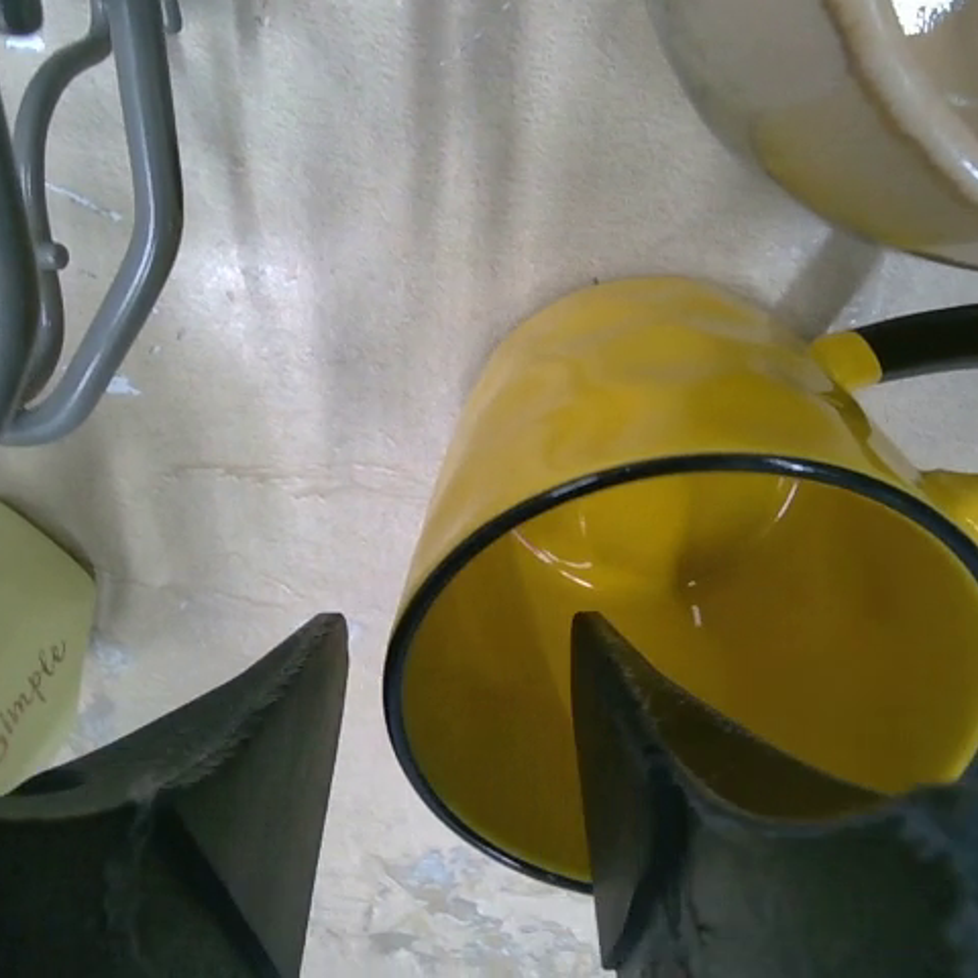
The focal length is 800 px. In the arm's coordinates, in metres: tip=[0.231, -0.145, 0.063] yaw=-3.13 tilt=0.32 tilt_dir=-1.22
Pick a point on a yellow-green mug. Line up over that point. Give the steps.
Yellow-green mug: at (608, 510)
Going straight down, the gripper lands at: (459, 629)
Gap right in the picture ≈ 0.028 m
Gap up in the picture ≈ 0.001 m
Picture right, in the arm's axes = (cos(yaw), sin(yaw)) = (cos(-3.13), sin(-3.13)) = (-1.000, -0.012)
Picture up, in the arm's axes = (-sin(yaw), cos(yaw)) = (0.012, -1.000)
Move = gap right · picture right + gap up · picture up = 0.028 · (-1.000, -0.012) + 0.001 · (0.012, -1.000) = (-0.028, -0.001) m
New position = tip + move = (0.231, -0.145) + (-0.028, -0.001) = (0.203, -0.146) m
Distance to move = √((-0.028)² + (-0.001)²) = 0.028 m
Lined up already (within 0.02 m)? 0.028 ≥ 0.02, so no
